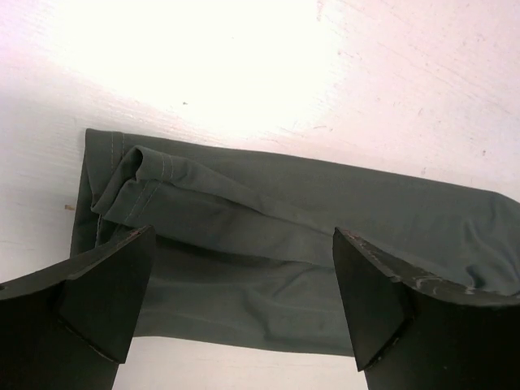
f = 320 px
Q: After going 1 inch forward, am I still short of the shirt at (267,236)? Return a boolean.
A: True
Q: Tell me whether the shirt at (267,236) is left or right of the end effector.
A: Right
